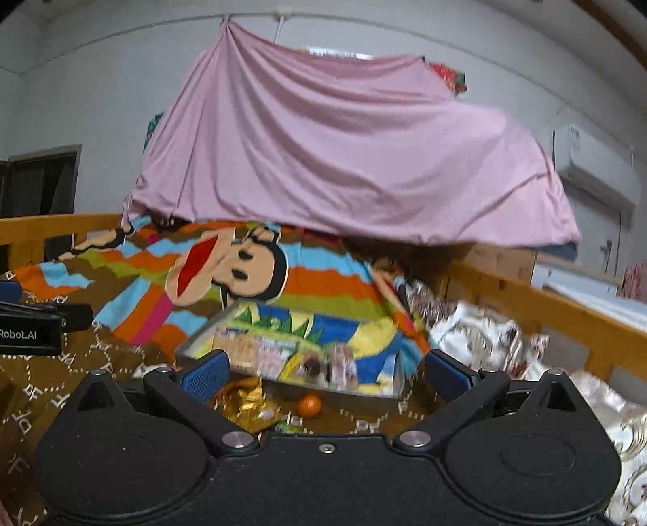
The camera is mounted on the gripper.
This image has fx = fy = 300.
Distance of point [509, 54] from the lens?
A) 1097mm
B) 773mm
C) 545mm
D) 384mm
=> A
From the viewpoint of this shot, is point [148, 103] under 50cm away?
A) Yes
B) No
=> B
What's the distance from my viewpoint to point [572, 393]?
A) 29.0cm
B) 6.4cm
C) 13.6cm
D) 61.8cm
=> B
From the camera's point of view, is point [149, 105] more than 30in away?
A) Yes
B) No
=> A
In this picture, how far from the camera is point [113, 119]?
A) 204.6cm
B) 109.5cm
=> B
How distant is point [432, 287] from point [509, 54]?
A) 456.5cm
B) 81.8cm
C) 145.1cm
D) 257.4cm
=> C
